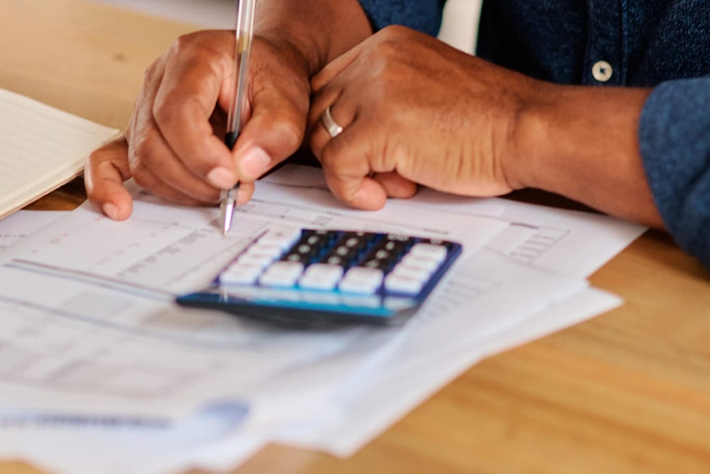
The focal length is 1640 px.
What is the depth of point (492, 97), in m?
0.771
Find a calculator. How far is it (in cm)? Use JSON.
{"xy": [328, 277], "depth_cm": 67.5}
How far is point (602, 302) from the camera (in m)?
0.695
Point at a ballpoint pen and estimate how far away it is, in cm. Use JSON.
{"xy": [242, 51], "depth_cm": 77.6}
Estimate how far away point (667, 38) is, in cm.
88.7
